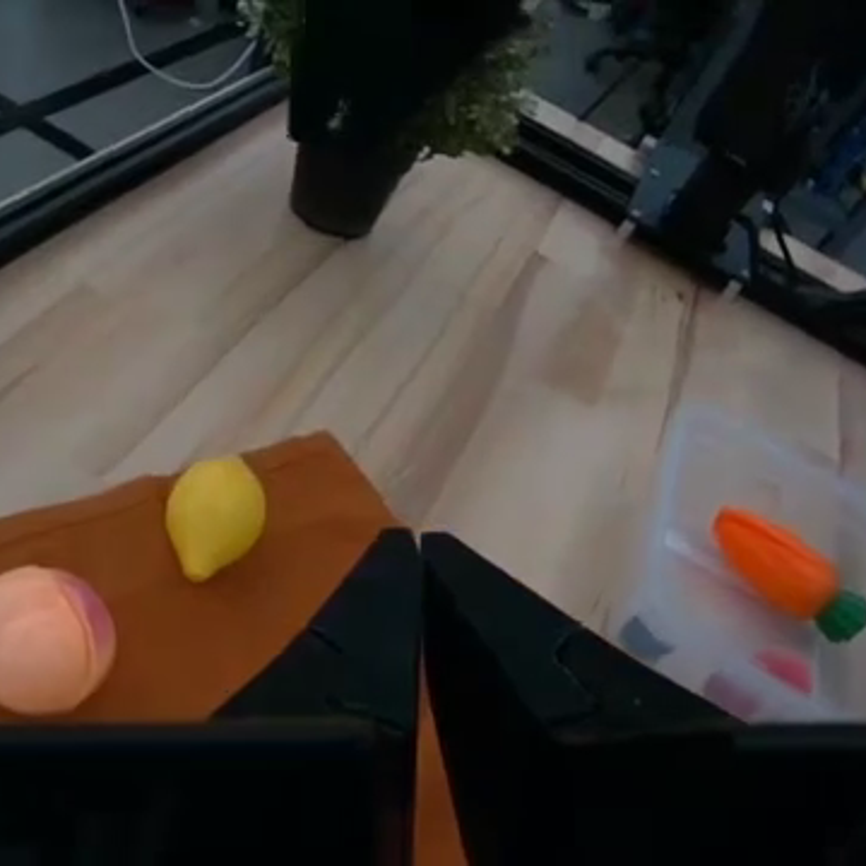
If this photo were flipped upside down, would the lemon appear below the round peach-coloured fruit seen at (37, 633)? yes
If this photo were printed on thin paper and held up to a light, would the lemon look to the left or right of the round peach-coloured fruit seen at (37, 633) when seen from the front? right
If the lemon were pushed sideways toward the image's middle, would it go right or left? right
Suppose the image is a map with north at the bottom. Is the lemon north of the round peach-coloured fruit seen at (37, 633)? no
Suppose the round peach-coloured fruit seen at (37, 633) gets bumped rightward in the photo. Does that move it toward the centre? yes
